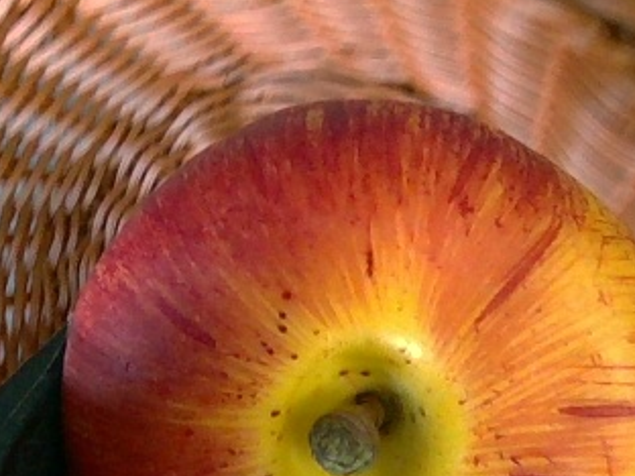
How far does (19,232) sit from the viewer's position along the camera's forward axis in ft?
0.780

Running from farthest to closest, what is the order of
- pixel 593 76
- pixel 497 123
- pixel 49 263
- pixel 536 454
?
pixel 49 263 > pixel 497 123 > pixel 593 76 > pixel 536 454

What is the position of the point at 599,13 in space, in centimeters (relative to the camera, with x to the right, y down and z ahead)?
(5.1, -4.1, 14.5)

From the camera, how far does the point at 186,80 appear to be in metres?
0.234

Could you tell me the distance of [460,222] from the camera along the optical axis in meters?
0.075

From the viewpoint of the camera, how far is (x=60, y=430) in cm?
8.0

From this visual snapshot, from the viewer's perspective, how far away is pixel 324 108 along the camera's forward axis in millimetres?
80

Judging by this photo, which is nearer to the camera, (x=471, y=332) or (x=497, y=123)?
(x=471, y=332)

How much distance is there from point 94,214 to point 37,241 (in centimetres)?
1.9

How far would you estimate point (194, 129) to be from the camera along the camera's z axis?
23.7 centimetres

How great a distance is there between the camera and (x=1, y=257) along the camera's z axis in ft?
0.780

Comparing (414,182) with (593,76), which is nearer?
(414,182)

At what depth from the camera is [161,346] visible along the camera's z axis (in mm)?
76

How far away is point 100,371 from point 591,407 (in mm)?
45

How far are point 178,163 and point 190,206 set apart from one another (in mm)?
167

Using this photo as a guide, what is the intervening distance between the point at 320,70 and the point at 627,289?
0.157 meters

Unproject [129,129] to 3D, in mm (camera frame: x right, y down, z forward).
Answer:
(-57, -33, 241)

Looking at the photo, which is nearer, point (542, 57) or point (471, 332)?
point (471, 332)

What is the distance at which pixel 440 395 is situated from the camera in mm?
75

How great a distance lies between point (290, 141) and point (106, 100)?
16.8 cm

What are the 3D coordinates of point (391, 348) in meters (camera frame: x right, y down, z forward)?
(0.007, 0.010, 0.075)

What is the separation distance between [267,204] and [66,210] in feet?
0.607

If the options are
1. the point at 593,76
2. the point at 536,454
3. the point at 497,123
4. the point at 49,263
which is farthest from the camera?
the point at 49,263
